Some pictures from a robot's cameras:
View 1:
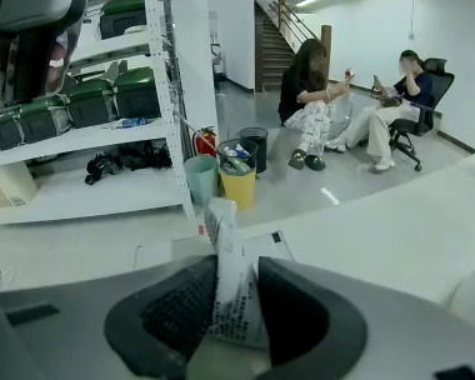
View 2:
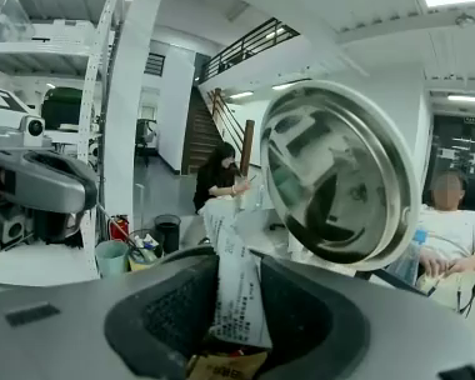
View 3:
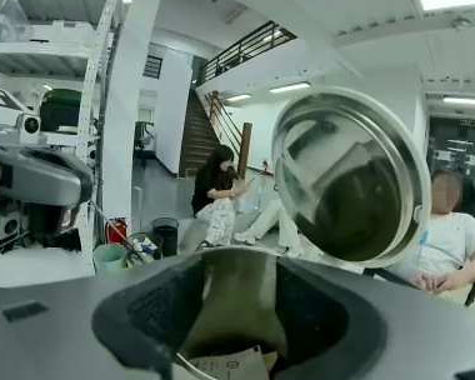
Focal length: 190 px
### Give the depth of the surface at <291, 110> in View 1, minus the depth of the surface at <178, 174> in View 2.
-2.12m

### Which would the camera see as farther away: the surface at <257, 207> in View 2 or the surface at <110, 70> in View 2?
the surface at <257, 207> in View 2

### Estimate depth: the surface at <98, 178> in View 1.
roughly 1.22m

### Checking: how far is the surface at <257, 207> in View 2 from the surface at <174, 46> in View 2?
roughly 6.96m

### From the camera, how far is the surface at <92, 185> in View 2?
roughly 0.13m

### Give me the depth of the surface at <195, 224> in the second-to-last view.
roughly 1.96m

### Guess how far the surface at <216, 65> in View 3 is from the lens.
roughly 5.50m

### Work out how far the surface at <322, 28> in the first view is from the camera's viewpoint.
roughly 2.51m

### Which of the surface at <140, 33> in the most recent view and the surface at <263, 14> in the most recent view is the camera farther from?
the surface at <263, 14> in the most recent view

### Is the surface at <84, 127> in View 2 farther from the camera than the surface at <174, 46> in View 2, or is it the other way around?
the surface at <174, 46> in View 2

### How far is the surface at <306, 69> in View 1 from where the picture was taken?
roughly 1.22m

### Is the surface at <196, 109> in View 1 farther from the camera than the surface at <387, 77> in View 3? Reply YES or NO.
NO

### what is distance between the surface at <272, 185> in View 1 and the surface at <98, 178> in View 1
roughly 1.34m

